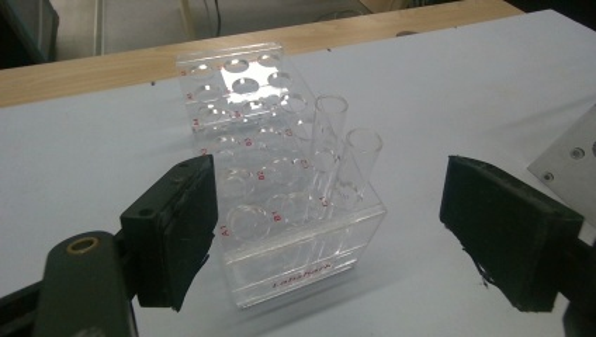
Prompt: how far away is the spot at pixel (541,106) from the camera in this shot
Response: 32.4 centimeters.

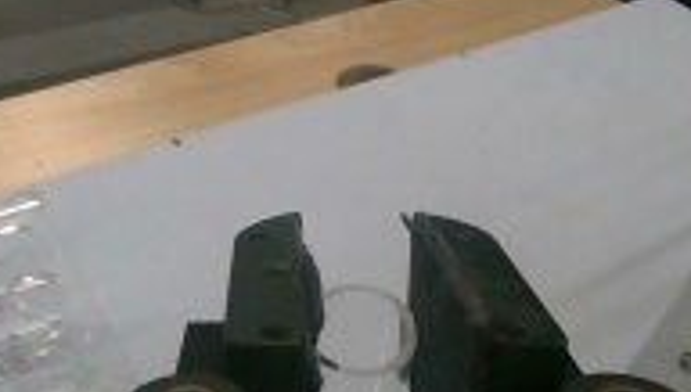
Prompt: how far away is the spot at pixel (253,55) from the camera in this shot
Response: 51.4 centimeters.

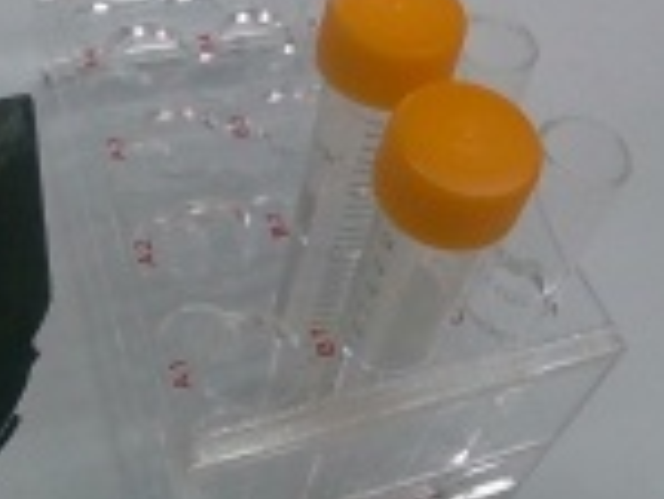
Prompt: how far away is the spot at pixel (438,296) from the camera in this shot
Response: 14.4 centimeters.

